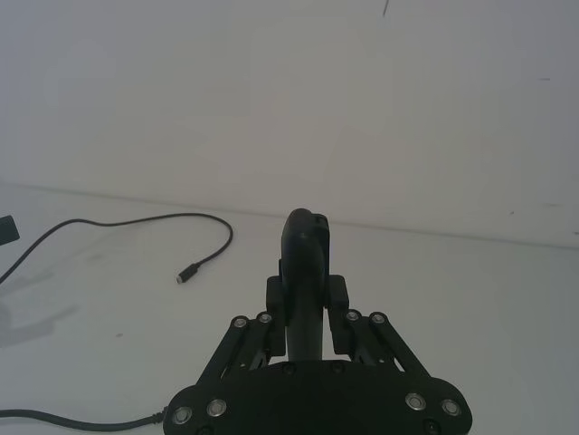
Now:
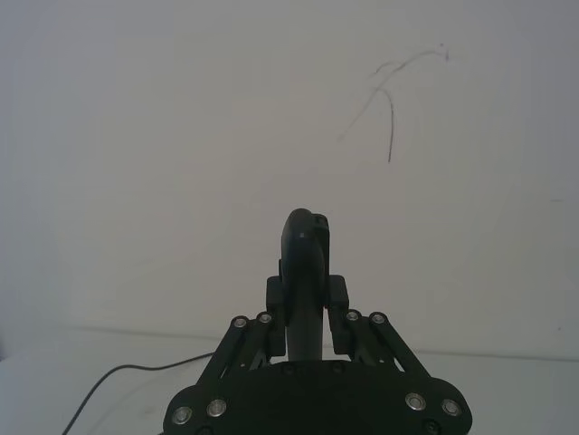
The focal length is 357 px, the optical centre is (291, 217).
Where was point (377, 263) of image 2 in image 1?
[355, 133]
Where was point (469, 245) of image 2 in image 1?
[452, 120]
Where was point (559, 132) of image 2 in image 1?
out of view
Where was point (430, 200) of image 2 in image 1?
[423, 65]
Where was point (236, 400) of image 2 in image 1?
on the gripper
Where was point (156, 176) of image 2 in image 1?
[109, 2]
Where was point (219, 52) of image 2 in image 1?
out of view
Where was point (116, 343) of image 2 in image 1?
[64, 201]
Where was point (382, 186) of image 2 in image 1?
[374, 42]
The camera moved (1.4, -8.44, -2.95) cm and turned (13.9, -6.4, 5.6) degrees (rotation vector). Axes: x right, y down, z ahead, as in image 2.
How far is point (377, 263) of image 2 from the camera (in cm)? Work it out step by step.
Match in image 1: (355, 133)
Lens distortion: small
With the camera's turn undone = (355, 133) rotated by (-13.9, 6.4, -5.6) degrees = (390, 212)
Disparity in y = 212 − 263 = -51 px
Pixels from centre = 212 − 217 = -5 px
Depth = (focal length × move down − pixels from centre × move ahead) ÷ disparity = (357 × (-8.44) − (-5) × (-2.95)) ÷ (-51) = (-3013.08 − 14.75) ÷ (-51) = -3027.83 ÷ (-51) = 59.4 cm
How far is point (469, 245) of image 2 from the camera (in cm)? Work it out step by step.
Match in image 1: (452, 120)
Lens distortion: small
With the camera's turn undone = (452, 120) rotated by (-13.9, 6.4, -5.6) degrees = (488, 189)
Disparity in y = 189 − 245 = -56 px
Pixels from centre = 189 − 217 = -28 px
Depth = (focal length × move down − pixels from centre × move ahead) ÷ disparity = (357 × (-8.44) − (-28) × (-2.95)) ÷ (-56) = (-3013.08 − 82.6) ÷ (-56) = -3095.68 ÷ (-56) = 55.3 cm
